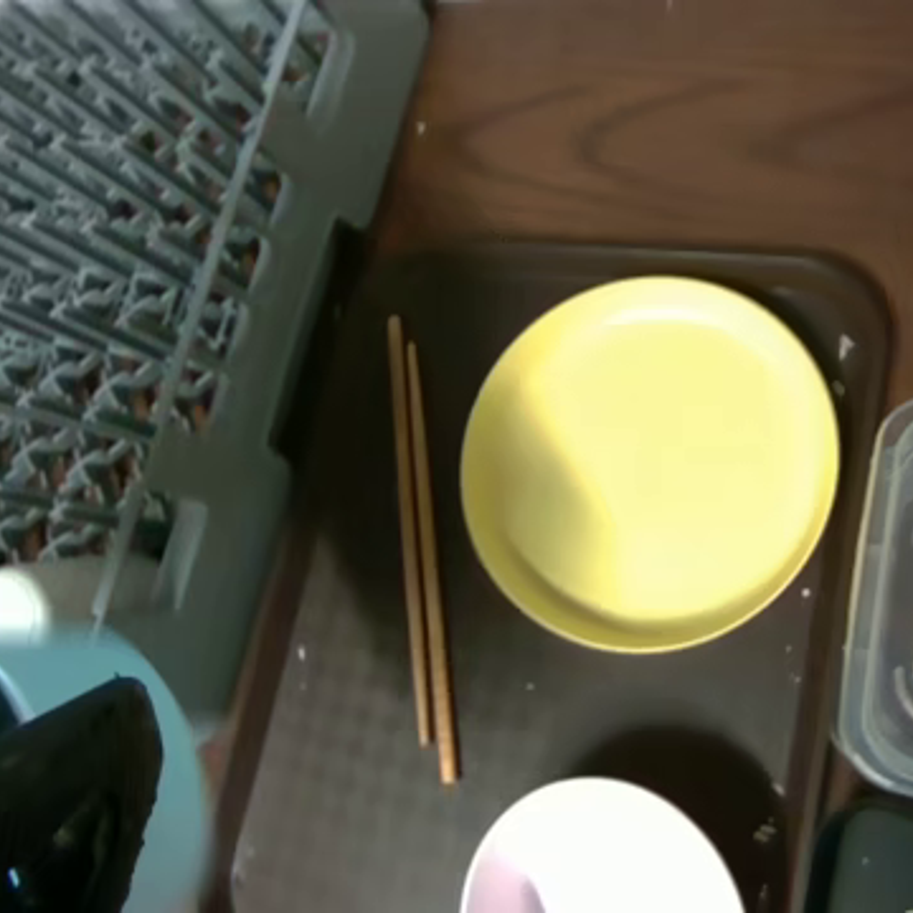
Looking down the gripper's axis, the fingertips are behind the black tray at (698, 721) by 22.1cm.
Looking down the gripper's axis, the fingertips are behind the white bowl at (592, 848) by 18.7cm.
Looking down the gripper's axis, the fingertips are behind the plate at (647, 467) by 30.2cm.
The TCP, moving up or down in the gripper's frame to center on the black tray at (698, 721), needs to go 19.8cm down.
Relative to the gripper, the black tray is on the right.
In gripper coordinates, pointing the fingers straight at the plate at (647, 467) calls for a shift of 4.6cm to the right and 10.8cm down.
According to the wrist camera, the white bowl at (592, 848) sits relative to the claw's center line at 24.0cm down.
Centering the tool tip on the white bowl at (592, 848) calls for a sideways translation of 1.6cm to the right.
